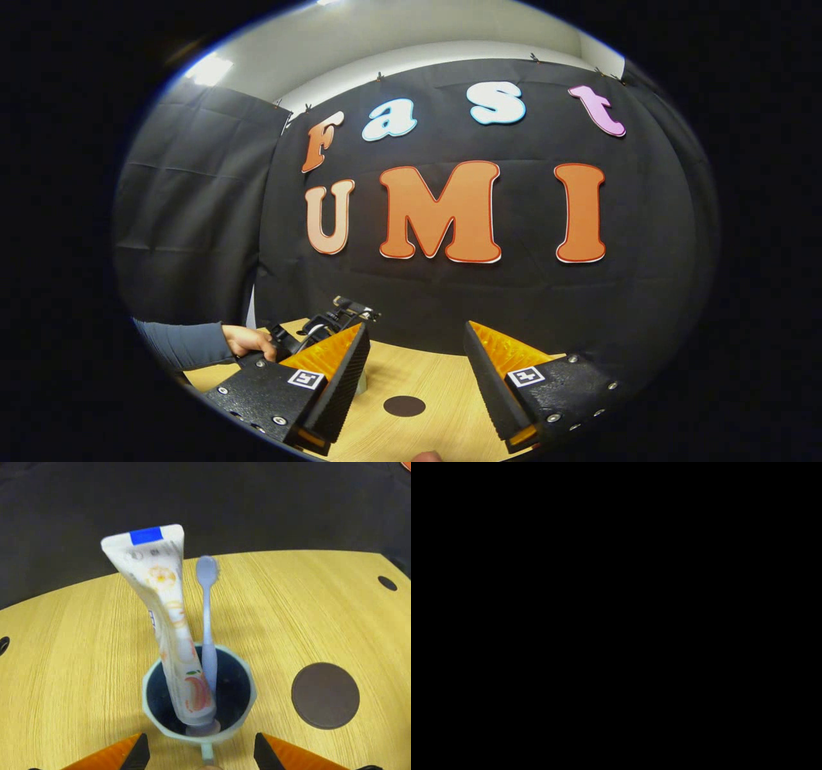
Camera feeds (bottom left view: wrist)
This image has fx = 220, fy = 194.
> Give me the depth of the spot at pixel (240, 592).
The camera is 34.3 cm from the spot at pixel (240, 592).
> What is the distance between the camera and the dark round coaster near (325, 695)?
It's roughly 20.8 cm from the lens.
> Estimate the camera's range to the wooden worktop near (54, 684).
23.2 cm, roughly.
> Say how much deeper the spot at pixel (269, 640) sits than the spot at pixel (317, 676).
by 4.5 cm
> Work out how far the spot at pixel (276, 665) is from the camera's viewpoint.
Estimated at 24.4 cm.
